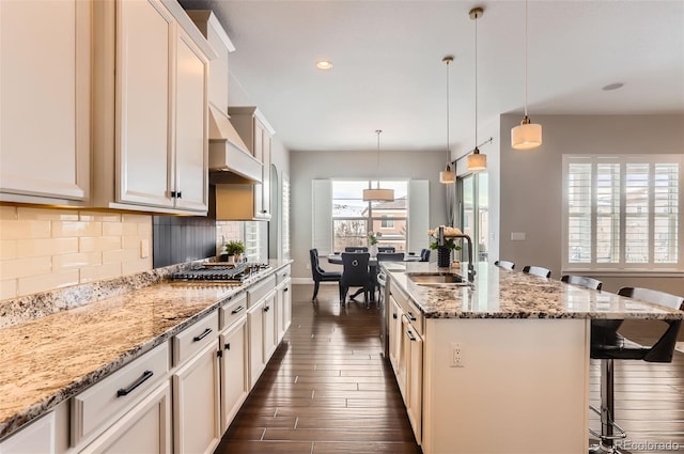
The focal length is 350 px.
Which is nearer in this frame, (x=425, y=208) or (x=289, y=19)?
(x=289, y=19)

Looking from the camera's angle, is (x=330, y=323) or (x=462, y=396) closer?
(x=462, y=396)

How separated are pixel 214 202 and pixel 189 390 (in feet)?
6.58

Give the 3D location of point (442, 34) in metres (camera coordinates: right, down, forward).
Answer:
(0.84, -1.61, 2.91)

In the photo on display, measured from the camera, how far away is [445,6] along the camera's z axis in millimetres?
2541

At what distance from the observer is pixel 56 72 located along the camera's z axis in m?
1.22

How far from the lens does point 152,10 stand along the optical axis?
166 cm

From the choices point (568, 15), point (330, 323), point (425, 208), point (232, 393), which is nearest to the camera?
point (232, 393)

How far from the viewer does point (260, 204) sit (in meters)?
3.35

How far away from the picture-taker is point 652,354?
176 centimetres

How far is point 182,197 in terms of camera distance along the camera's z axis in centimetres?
194

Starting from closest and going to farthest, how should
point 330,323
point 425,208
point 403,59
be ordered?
point 403,59 < point 330,323 < point 425,208

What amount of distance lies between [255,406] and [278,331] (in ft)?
3.03

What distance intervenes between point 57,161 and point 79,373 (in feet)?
2.43

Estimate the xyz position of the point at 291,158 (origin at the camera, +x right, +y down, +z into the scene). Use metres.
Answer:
(-1.11, -1.50, 7.62)

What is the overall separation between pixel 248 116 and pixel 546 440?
312 centimetres

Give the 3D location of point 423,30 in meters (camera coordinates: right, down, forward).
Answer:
(0.67, -1.61, 2.85)

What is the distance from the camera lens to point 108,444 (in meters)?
1.03

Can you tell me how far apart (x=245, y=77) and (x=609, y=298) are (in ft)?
12.2

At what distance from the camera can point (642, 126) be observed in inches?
199

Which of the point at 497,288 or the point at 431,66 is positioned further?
the point at 431,66

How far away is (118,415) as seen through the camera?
1.07 m

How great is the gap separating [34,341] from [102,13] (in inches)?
50.0
